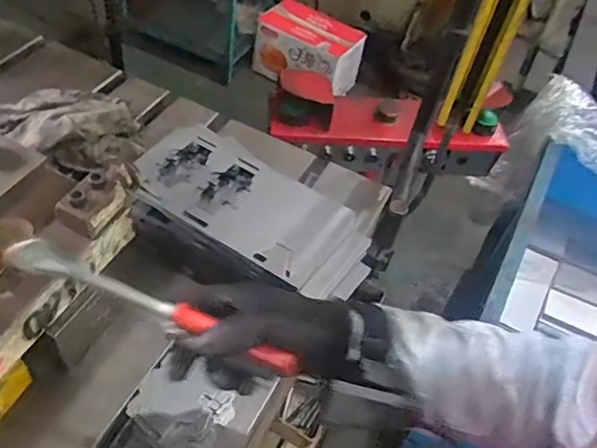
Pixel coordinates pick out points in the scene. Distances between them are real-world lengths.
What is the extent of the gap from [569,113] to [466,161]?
1.110 feet

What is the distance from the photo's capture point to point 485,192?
63.22 inches

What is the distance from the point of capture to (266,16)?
2669mm

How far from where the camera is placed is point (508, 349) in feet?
1.374

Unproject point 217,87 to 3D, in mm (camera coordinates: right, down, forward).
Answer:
(-429, -720, 2875)

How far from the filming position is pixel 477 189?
5.245 ft

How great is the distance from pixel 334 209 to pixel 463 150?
31.28 inches

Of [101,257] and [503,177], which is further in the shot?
[503,177]

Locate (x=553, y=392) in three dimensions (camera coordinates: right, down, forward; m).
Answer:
(0.180, 0.119, 0.399)

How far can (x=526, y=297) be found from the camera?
4.917 feet

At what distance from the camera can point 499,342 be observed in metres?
0.424

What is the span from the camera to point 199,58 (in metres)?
2.714

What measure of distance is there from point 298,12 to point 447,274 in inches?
61.29

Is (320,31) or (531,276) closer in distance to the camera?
(531,276)

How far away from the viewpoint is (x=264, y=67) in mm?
2834

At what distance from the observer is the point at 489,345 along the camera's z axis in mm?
420

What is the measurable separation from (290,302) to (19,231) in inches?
10.91

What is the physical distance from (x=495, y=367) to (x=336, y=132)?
0.930 m

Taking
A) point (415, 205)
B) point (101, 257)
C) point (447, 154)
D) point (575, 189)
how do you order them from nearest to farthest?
point (101, 257), point (415, 205), point (447, 154), point (575, 189)

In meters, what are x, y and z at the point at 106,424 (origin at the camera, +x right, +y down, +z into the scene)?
(-0.196, 0.206, 0.551)

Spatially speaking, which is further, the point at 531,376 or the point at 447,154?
the point at 447,154

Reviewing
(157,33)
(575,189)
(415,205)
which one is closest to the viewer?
(415,205)

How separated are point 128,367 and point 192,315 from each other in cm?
25.7
